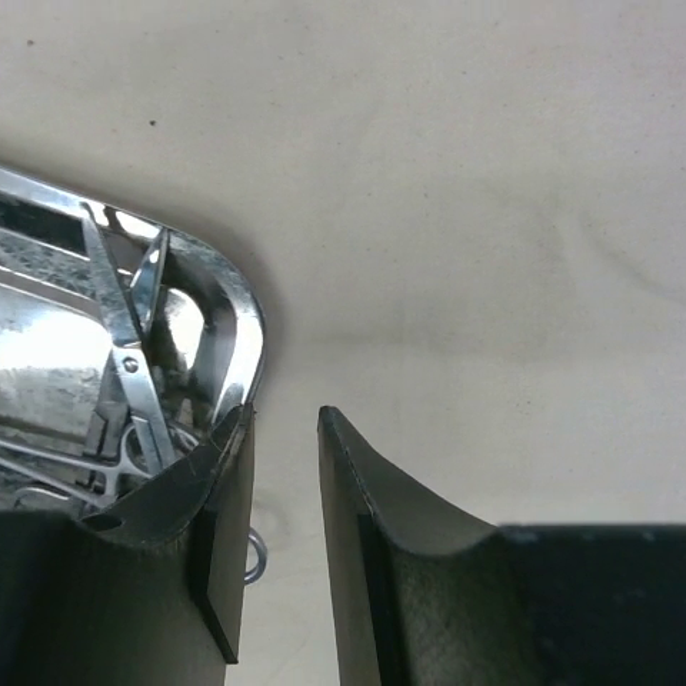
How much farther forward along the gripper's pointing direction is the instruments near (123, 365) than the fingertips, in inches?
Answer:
About 1.0 inches
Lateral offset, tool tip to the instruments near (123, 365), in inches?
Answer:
2.0 inches left
